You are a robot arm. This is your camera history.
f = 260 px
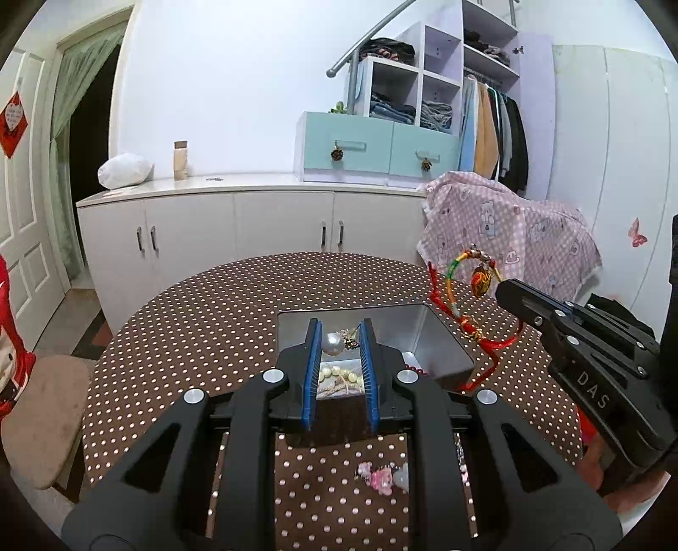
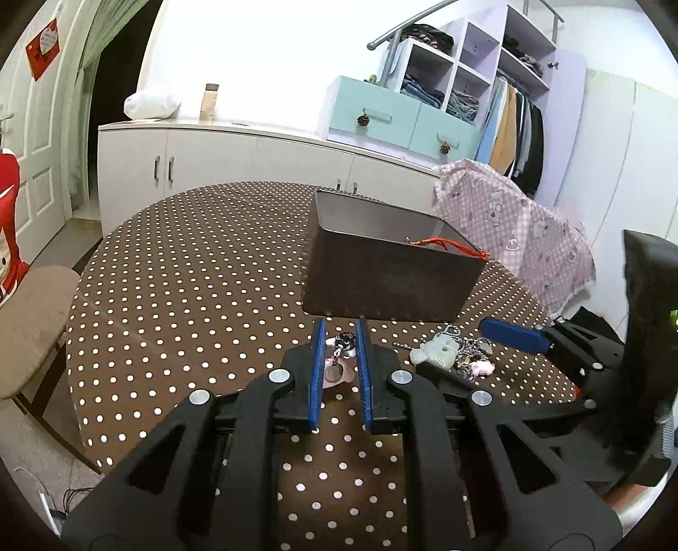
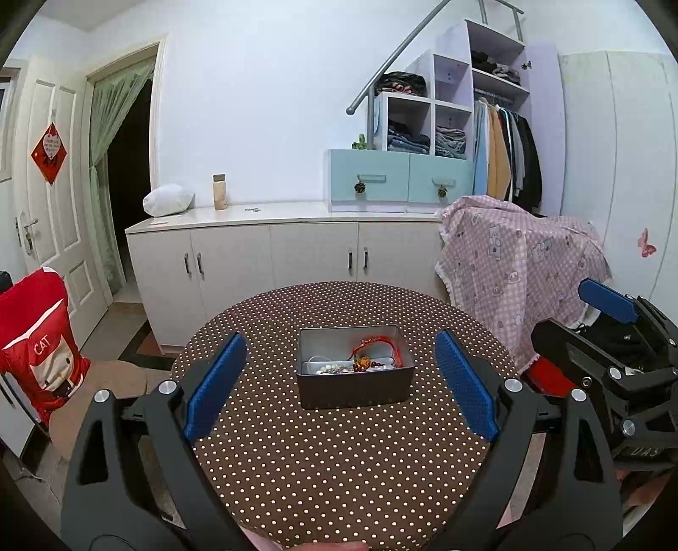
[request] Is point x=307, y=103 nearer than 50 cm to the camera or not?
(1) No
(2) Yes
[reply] (1)
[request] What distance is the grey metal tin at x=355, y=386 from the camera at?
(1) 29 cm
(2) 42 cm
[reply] (1)
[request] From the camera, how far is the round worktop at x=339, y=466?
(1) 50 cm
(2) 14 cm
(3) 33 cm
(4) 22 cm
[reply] (4)
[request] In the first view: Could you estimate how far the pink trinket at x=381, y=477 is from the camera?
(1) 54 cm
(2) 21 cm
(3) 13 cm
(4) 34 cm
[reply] (3)
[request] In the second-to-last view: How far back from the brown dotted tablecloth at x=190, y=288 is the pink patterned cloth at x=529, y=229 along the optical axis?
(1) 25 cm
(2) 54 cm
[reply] (2)
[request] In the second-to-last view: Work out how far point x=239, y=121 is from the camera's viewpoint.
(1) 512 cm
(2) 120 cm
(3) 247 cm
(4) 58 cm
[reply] (2)
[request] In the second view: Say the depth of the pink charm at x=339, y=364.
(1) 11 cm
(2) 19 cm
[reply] (1)
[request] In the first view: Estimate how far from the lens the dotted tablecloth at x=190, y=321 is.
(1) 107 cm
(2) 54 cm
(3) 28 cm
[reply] (3)
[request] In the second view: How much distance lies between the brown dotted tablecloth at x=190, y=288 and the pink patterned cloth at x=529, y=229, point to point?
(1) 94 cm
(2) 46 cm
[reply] (1)
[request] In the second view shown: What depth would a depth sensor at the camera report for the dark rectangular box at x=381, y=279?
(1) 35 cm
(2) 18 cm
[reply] (2)
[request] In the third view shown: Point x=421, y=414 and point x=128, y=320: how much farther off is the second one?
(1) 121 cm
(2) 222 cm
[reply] (1)
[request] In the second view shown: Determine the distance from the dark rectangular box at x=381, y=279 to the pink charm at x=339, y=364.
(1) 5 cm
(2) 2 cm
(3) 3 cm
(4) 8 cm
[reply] (4)
